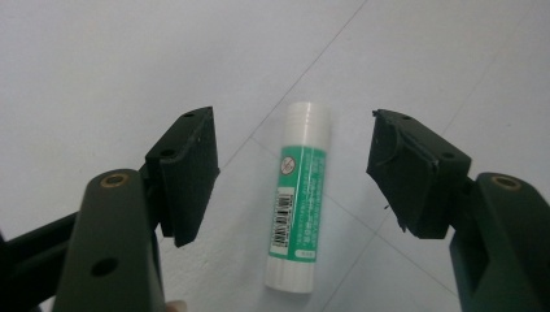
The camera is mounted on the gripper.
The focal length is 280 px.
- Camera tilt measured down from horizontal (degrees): 76
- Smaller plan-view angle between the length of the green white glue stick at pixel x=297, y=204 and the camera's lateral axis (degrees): 81
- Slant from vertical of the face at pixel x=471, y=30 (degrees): 90
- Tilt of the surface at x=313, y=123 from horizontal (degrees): 13
